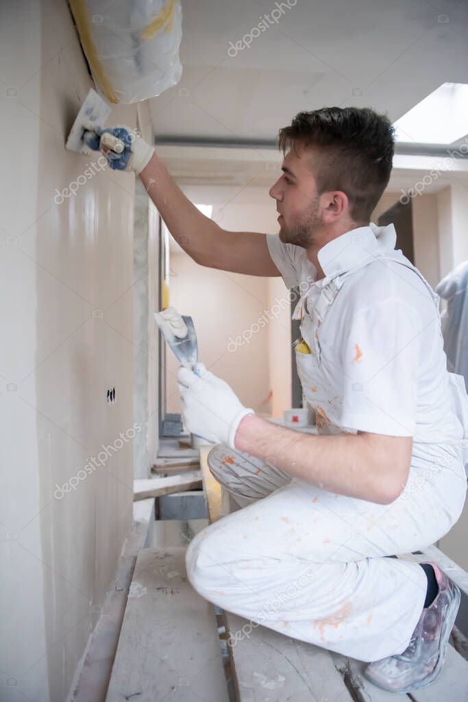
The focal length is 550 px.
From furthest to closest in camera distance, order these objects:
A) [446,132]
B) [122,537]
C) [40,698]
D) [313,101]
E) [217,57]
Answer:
1. [446,132]
2. [313,101]
3. [217,57]
4. [122,537]
5. [40,698]

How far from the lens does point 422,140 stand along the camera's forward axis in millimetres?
4102

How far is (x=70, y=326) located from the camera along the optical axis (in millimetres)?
1229

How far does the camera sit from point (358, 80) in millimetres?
3072

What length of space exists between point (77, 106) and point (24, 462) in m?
0.84

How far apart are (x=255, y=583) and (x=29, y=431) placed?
665 mm

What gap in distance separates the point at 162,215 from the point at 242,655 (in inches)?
52.6

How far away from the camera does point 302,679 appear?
1.24 meters

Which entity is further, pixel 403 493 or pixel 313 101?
pixel 313 101

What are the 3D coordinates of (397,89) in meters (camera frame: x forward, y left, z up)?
(3.18, -0.94, 1.51)

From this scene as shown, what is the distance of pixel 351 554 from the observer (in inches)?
52.0

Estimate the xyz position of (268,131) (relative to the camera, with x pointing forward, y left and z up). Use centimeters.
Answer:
(392, -25, 157)

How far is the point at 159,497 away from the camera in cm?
324

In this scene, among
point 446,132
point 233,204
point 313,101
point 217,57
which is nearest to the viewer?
point 217,57

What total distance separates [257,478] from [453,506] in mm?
640

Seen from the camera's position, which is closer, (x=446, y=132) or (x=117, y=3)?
(x=117, y=3)

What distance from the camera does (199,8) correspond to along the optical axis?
228 centimetres

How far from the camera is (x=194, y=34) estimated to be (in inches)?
98.5

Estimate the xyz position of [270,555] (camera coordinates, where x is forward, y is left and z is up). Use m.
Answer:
(1.29, -0.09, -0.48)

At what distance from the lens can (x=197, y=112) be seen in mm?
3553

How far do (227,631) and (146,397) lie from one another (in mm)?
2026

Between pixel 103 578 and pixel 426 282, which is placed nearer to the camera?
pixel 426 282

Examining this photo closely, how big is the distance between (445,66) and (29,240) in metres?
2.72
